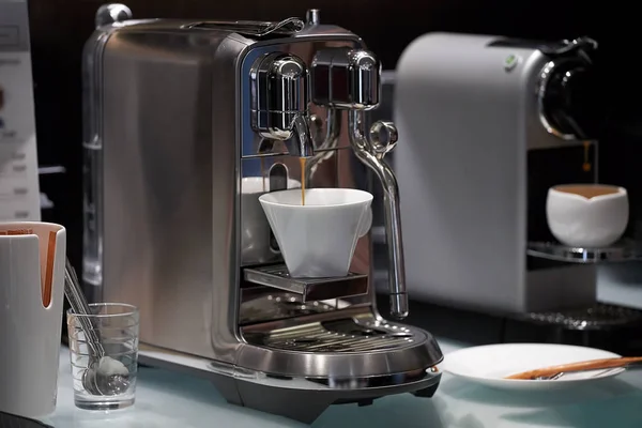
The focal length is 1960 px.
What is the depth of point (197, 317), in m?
1.617
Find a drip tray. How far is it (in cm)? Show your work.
Pixel: (336, 336)
Opposite edges: (244, 336), (413, 336)
Size in the image = 413 - 244 = 169 px
True size ~ 13.8 cm
Distance = focal length * true size / size in the image = 1960 * 13.8 / 169 = 160.0 cm
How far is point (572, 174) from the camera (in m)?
1.858
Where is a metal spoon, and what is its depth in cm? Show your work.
Pixel: (94, 344)
Opposite edges: (66, 260), (110, 394)
Size in the image = sqrt((110 - 66)**2 + (394 - 260)**2) = 141 px
True size ~ 11.3 cm
Distance = focal length * true size / size in the image = 1960 * 11.3 / 141 = 157.1 cm
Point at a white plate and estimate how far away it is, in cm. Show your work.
Pixel: (523, 361)
Opposite edges: (442, 365), (622, 369)
Size in the image = sqrt((622 - 442)**2 + (369 - 365)**2) = 180 px
True size ~ 15.8 cm
Distance = focal length * true size / size in the image = 1960 * 15.8 / 180 = 172.0 cm
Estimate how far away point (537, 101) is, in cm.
178.8
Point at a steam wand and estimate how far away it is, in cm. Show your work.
Pixel: (391, 198)
Opposite edges: (363, 110), (406, 316)
Size in the image = sqrt((406 - 363)**2 + (316 - 110)**2) = 210 px
True size ~ 16.8 cm
Distance = focal length * true size / size in the image = 1960 * 16.8 / 210 = 156.8 cm
